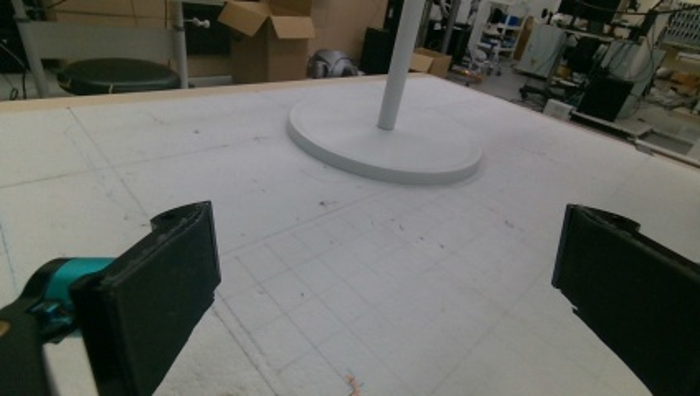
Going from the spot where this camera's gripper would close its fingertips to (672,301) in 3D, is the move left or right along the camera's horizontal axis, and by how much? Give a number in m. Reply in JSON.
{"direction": "right", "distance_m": 0.044}

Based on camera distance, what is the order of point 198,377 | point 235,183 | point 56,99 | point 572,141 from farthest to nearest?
point 572,141 → point 56,99 → point 235,183 → point 198,377

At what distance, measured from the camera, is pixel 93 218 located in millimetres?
212

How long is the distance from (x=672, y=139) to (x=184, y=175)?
12.512 ft

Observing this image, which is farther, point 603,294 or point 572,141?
point 572,141

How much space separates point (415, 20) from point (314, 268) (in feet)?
0.843

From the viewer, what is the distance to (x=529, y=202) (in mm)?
328

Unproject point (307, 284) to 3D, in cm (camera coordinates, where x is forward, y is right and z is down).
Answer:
(19.6, -2.3, 4.7)

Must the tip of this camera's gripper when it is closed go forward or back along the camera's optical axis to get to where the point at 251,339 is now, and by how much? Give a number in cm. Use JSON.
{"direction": "forward", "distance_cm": 4.8}

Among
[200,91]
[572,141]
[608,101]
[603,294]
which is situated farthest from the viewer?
[608,101]

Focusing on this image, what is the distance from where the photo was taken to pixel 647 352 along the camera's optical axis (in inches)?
2.49

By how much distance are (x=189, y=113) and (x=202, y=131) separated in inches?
2.09

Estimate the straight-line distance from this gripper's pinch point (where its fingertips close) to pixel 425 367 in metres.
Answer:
0.089

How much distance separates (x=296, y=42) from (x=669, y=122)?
3.248 metres

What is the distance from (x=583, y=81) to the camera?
295.6 cm

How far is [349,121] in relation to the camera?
1.315ft

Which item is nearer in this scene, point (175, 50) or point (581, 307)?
point (581, 307)

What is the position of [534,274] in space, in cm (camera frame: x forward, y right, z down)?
(23.6, 12.1, 5.1)

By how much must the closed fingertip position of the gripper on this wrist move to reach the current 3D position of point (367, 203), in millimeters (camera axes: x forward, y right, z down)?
(165, 4, -3)

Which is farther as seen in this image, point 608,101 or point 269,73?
point 608,101

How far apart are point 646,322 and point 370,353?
0.397 feet

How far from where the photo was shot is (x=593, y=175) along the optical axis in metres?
0.415

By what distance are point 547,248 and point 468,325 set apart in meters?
0.119

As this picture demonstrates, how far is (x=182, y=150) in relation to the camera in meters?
0.303

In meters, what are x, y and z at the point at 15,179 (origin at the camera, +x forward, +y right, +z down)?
(0.233, -0.219, -0.013)

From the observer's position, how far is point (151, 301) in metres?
0.065

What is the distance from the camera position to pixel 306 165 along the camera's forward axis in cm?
31.7
